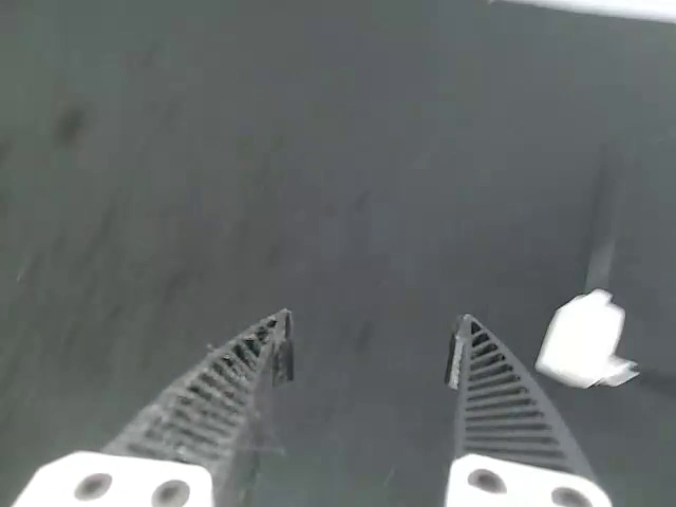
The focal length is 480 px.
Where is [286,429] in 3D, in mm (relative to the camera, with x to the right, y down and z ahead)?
(-28, 113, 297)

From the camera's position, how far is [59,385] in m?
0.289

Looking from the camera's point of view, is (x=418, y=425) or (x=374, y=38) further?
(x=374, y=38)

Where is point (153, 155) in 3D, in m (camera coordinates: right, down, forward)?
(-0.116, -0.059, 0.312)

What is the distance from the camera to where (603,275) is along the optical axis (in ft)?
1.077

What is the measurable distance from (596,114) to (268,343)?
1.075ft

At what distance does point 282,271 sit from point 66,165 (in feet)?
0.502

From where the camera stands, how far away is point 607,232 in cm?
33.3

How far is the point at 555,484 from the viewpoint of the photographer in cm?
7.4

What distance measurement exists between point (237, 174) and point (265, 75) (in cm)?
7.2

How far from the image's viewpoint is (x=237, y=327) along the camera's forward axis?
0.303m

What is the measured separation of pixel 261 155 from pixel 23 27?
178 millimetres

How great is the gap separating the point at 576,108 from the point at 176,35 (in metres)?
0.282

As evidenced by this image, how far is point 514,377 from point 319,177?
0.773 feet

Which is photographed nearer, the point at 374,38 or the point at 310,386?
the point at 310,386

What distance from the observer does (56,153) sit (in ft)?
1.007

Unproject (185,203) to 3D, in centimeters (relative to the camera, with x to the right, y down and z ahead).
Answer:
(-9.5, -2.8, 31.0)

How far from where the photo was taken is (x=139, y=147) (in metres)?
0.312

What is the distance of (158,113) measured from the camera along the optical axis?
0.316 meters

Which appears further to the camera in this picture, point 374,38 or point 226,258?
point 374,38

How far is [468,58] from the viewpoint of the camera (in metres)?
0.340
